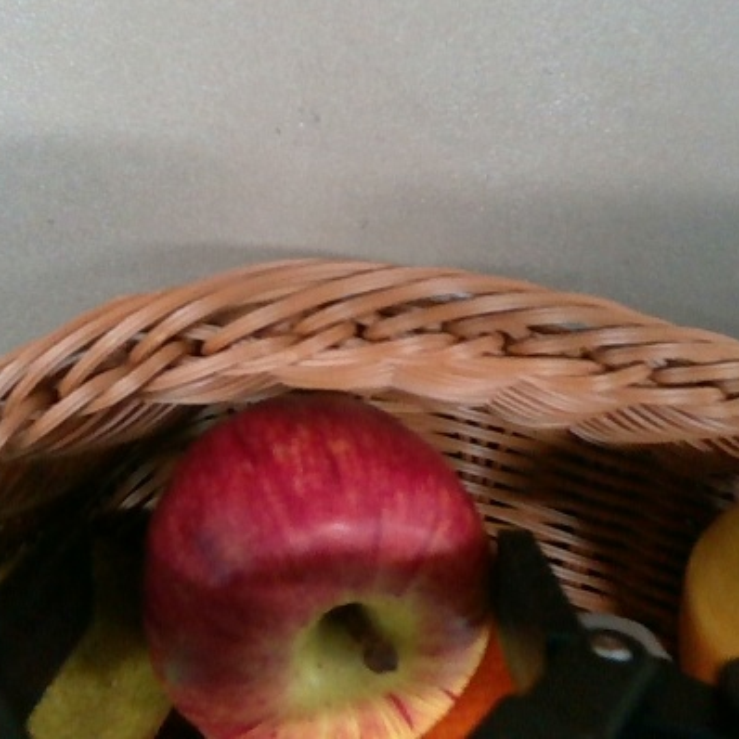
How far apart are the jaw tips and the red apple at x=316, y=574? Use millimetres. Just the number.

44

